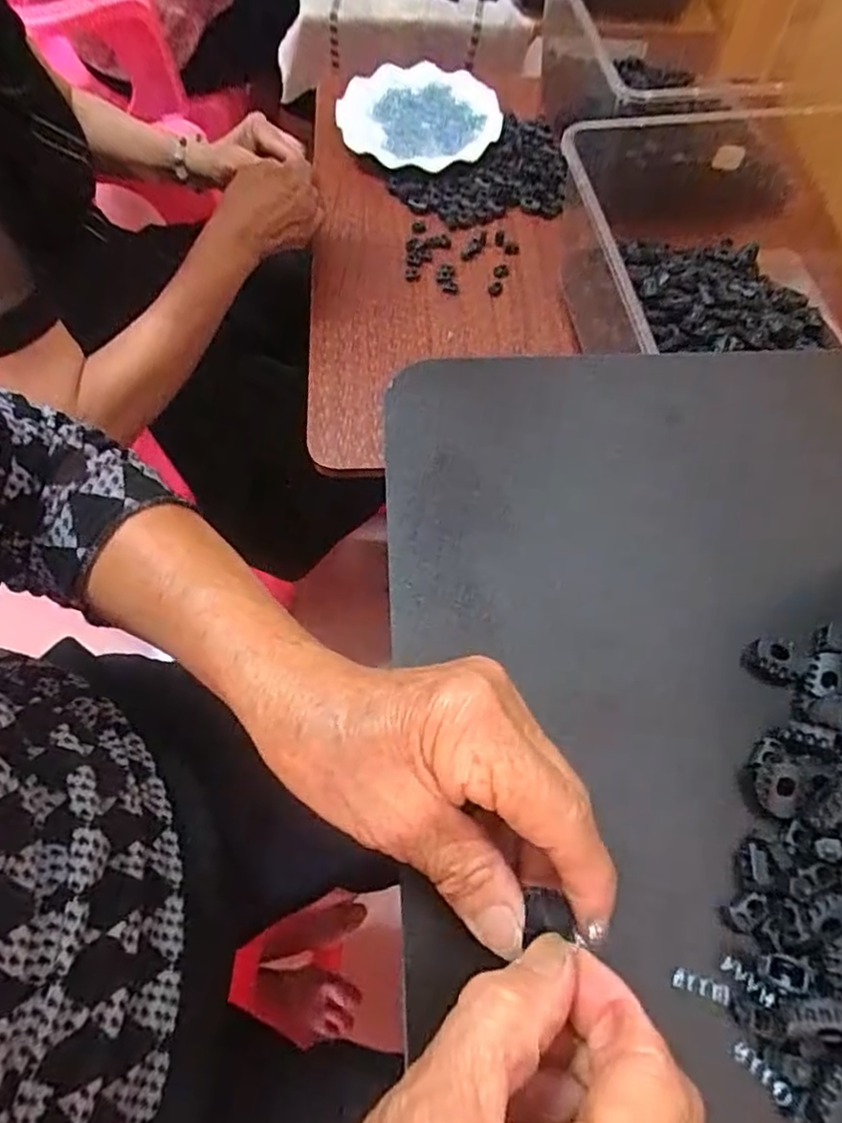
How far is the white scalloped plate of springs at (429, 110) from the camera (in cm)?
75.7
